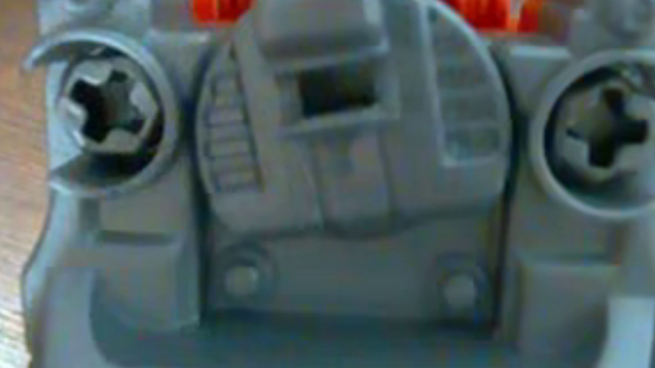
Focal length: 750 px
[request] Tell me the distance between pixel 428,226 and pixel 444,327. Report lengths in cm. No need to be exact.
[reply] 1
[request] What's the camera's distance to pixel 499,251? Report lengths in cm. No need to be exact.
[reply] 7
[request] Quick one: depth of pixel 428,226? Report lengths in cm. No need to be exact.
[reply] 7
